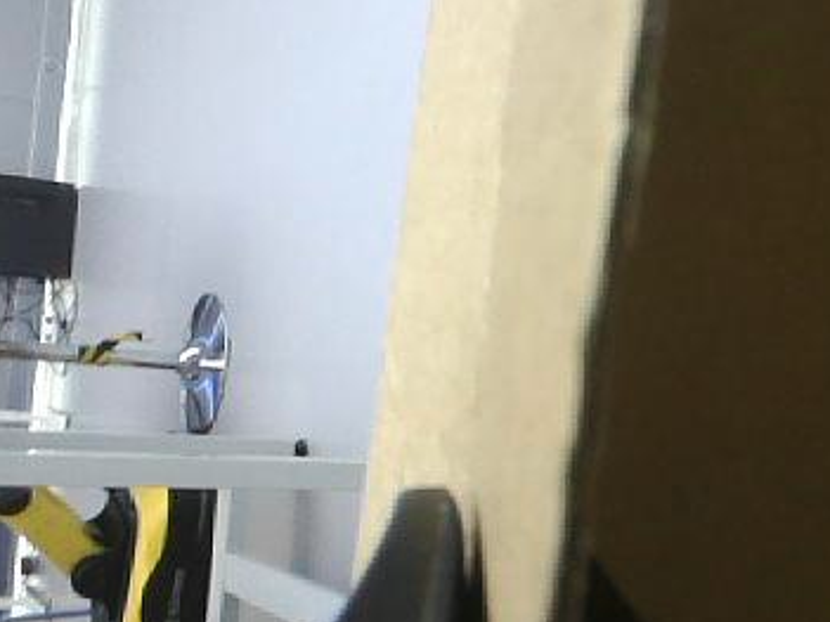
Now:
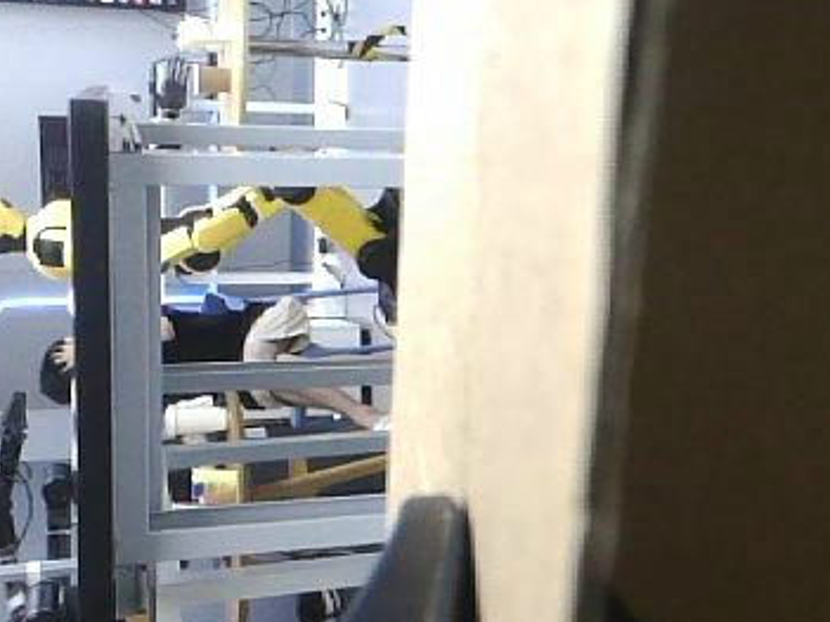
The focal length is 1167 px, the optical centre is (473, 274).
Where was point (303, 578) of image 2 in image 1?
out of view
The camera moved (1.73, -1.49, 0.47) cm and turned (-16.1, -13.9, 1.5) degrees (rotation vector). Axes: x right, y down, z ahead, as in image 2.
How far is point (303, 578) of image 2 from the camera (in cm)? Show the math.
Match in image 1: out of view, so can't triangulate
Depth by eye ≈ 63.6 cm
